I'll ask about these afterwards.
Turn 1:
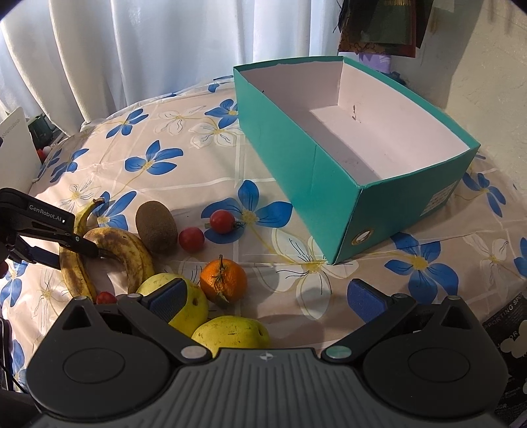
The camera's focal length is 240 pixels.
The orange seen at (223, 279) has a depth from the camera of 0.199 metres.
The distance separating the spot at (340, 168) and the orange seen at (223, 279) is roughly 0.127 metres.
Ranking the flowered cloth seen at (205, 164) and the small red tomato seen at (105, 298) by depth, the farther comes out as the flowered cloth.
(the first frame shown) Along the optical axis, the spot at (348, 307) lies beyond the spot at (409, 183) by 0.044 metres.
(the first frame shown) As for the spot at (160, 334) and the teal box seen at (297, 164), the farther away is the teal box seen at (297, 164).
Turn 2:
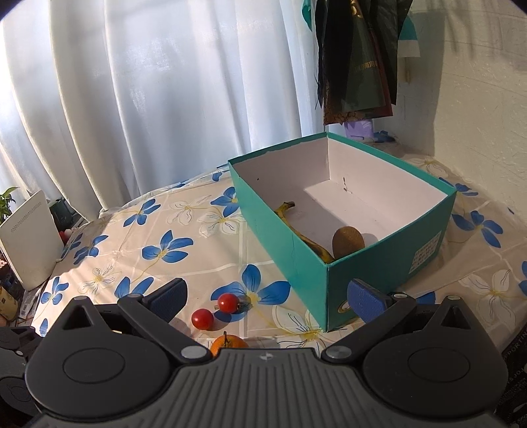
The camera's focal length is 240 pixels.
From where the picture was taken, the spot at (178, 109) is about 0.582 metres away.
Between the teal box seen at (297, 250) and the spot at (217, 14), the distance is 0.620 metres.
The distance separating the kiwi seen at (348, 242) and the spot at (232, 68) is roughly 0.538 metres.
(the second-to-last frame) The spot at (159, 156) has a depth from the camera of 0.364 metres.
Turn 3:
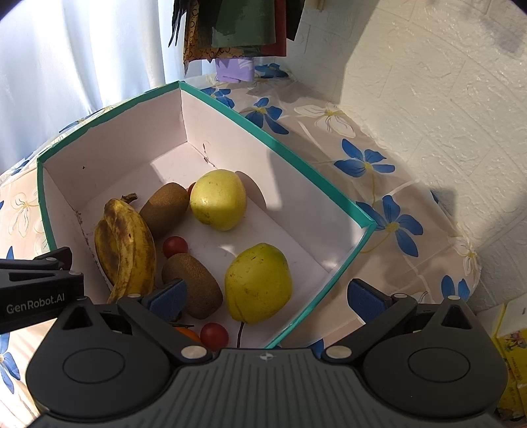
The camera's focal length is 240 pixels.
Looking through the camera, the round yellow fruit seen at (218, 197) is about 0.239 metres away.
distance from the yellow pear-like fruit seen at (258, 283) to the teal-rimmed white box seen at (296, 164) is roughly 0.104 metres
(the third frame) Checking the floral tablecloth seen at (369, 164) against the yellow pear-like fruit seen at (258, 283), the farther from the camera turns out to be the floral tablecloth.
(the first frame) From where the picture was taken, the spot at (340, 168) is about 0.165 metres away.
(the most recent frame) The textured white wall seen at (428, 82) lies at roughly 0.262 metres from the camera.
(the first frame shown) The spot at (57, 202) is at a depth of 0.323 metres.
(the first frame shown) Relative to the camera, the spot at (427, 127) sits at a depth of 0.264 metres.
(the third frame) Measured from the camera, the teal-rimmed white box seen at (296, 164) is 0.206 metres away.
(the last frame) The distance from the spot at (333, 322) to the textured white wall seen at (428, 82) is 0.356 metres.
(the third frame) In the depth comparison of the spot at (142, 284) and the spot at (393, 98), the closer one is the spot at (142, 284).
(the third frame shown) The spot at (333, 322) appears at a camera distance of 0.235 metres.
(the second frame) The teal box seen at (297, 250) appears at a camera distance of 0.233 metres.
